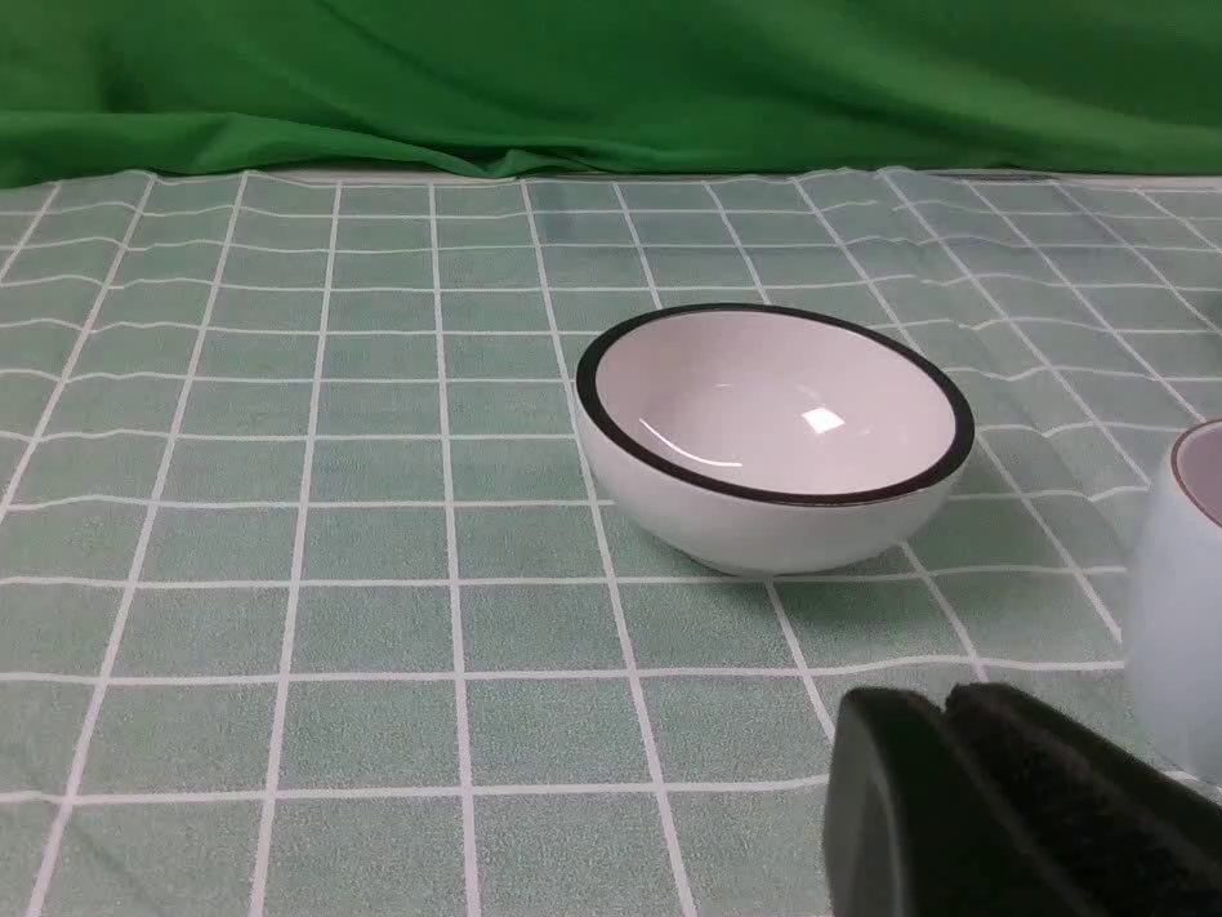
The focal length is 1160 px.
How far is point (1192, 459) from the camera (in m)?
0.29
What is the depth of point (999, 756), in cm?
10.1
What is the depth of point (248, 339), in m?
0.46
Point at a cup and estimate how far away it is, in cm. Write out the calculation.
Location: (1214, 608)
Opposite edges: (1211, 421), (1211, 784)
Size in pixels = 784 - 421 = 363 px
Real size ≈ 9.0 cm
Depth = focal length × real size / size in pixels = 1160 × 9.0 / 363 = 28.8 cm
